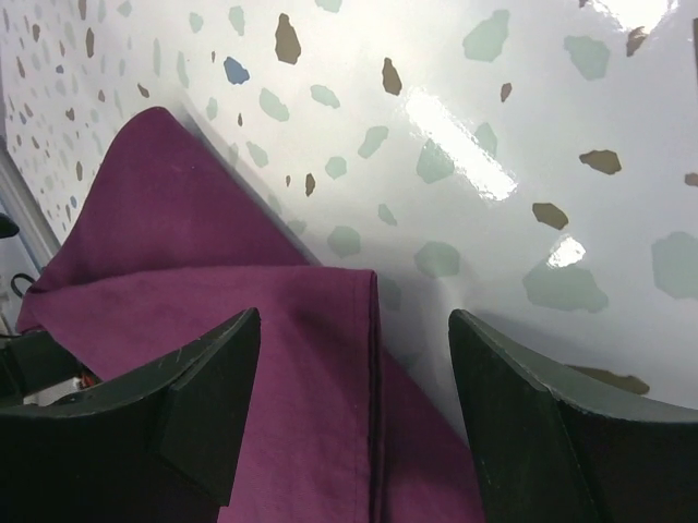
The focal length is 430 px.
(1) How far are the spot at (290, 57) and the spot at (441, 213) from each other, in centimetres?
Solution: 9.3 centimetres.
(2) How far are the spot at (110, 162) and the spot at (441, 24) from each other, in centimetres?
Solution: 17.9 centimetres.
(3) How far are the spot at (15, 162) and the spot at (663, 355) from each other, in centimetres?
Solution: 62.6 centimetres.
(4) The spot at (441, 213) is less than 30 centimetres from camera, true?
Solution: Yes.
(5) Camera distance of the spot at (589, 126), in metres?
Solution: 0.115 metres.
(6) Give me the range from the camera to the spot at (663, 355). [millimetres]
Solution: 118 millimetres.
